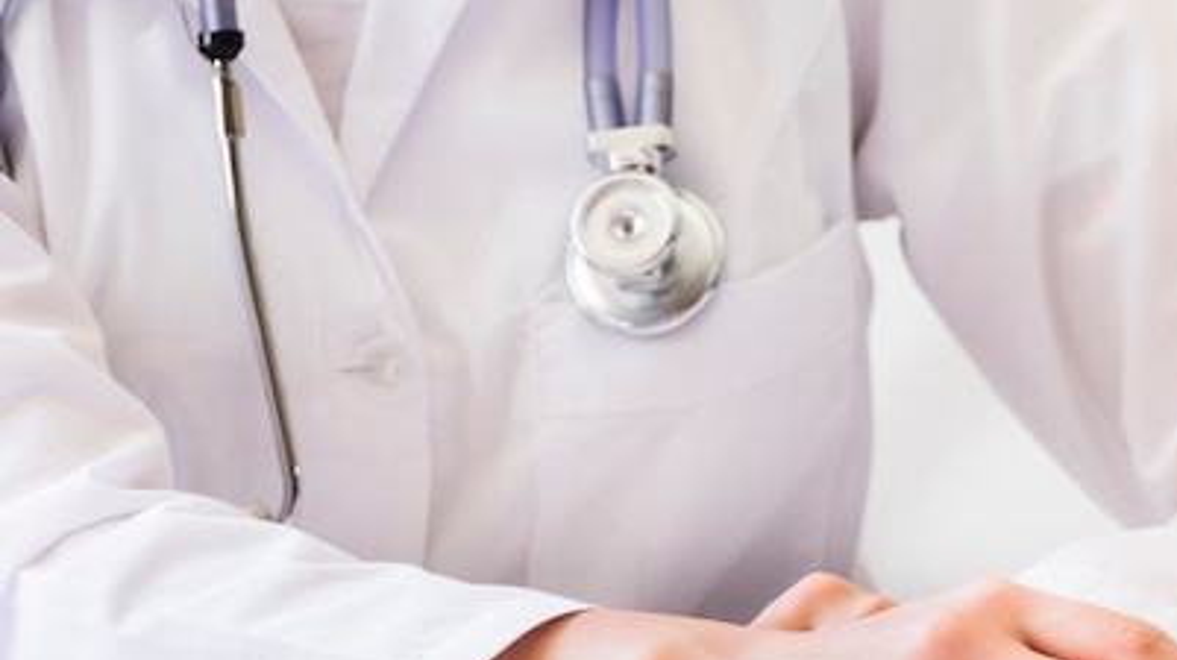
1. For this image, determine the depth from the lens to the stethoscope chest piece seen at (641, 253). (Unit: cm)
119.0
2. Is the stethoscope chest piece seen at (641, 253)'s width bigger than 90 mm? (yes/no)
No.
